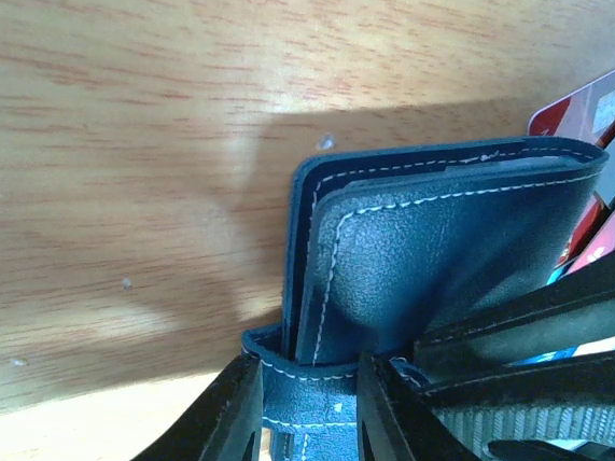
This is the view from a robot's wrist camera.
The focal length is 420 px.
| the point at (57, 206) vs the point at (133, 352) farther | the point at (133, 352) |
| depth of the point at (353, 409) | 10.1 cm |
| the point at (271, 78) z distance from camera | 6.7 cm |
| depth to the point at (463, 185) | 7.7 cm |
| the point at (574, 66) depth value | 9.6 cm |
